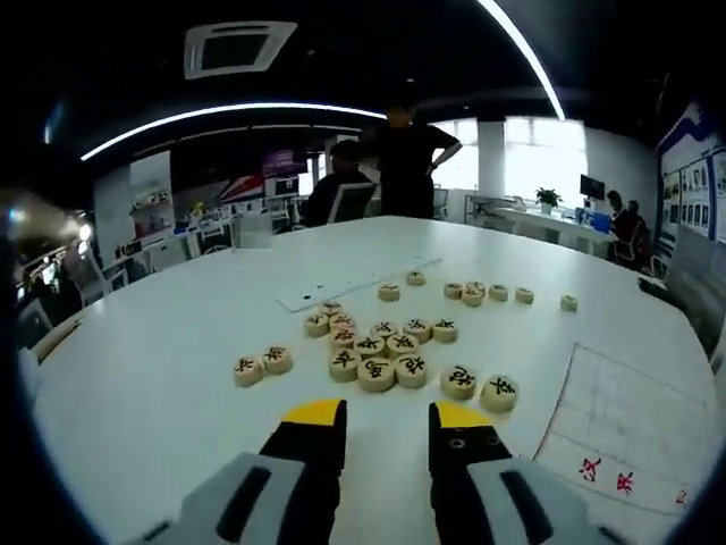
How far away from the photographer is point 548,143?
2.90 m

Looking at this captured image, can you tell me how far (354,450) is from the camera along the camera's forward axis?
0.12m

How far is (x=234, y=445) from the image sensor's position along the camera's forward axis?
11.0cm

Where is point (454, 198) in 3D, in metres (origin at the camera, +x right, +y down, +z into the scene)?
(1.539, -1.964, 4.499)

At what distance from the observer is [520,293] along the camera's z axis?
0.910ft

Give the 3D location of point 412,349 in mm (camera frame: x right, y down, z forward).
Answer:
(26, 45, 189)

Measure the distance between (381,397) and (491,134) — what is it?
5.28 metres

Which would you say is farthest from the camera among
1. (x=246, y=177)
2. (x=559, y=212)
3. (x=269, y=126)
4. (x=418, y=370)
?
(x=246, y=177)

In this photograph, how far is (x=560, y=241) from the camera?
284.4 cm

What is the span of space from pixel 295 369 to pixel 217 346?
105 millimetres

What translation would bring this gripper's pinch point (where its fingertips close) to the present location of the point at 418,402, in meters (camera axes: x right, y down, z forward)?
(0.029, 0.024, 0.026)

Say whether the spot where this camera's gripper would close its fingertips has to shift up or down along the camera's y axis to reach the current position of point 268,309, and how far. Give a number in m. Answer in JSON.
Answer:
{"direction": "up", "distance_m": 0.030}

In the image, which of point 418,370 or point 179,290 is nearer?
point 418,370

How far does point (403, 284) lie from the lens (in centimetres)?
33.7

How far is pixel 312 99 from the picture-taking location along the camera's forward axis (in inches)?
116.76

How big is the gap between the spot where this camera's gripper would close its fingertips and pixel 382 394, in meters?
0.04

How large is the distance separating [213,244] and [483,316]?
4888 millimetres

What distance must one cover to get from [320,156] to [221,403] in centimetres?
664.1

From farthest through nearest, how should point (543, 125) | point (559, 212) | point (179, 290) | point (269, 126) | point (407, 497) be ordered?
point (269, 126) > point (543, 125) > point (559, 212) > point (179, 290) > point (407, 497)

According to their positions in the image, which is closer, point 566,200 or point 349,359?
point 349,359

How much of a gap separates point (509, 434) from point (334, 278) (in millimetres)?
315

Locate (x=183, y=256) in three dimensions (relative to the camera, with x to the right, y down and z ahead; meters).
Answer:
(-2.447, -0.469, 2.218)

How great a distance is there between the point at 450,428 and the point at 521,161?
496.6 centimetres

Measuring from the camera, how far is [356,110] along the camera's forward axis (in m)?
3.61

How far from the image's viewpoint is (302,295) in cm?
31.4

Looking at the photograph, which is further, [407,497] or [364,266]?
[364,266]

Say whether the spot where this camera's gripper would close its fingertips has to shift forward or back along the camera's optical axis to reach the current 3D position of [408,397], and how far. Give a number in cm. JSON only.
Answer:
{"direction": "forward", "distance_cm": 3.1}
